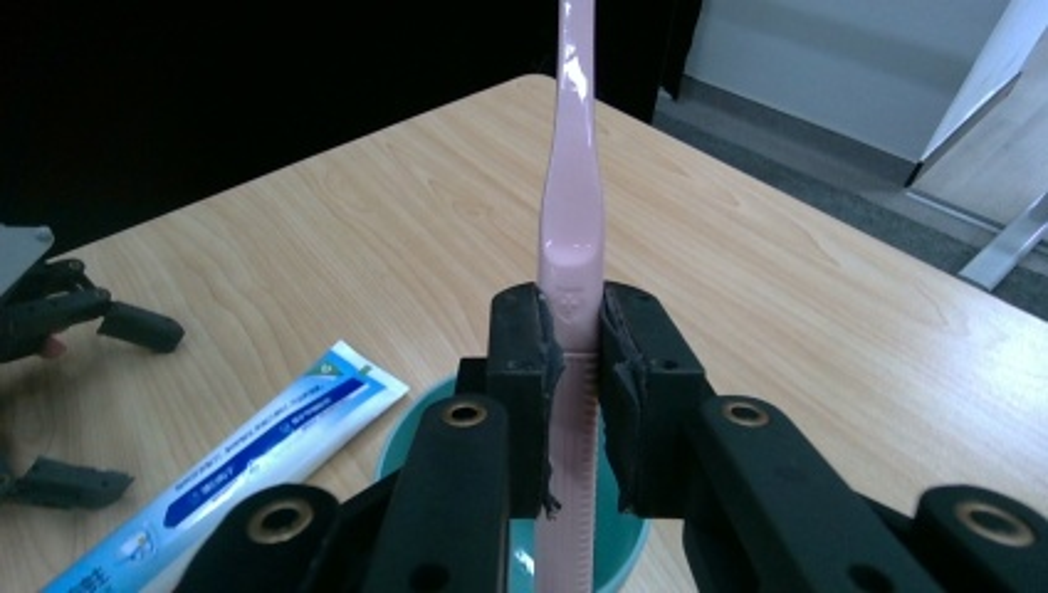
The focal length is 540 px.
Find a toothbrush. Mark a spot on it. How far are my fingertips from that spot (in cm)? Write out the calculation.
Where the fingertips would meet: pixel (565, 327), depth: about 11.2 cm
Toothbrush: pixel (572, 201), depth: about 9.6 cm
Ahead = object depth - fingertip depth = 9.6 - 11.2 = -1.6 cm
Right of the fingertips: about 0.0 cm
Down from the fingertips: about -2.3 cm
Distance = sqrt(ahead^2 + right^2 + down^2) = sqrt((-1.6)^2 + 0.0^2 + (-2.3)^2) = 2.8 cm
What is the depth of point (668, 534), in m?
0.248
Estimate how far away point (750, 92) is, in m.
1.588
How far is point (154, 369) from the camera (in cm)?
32.5
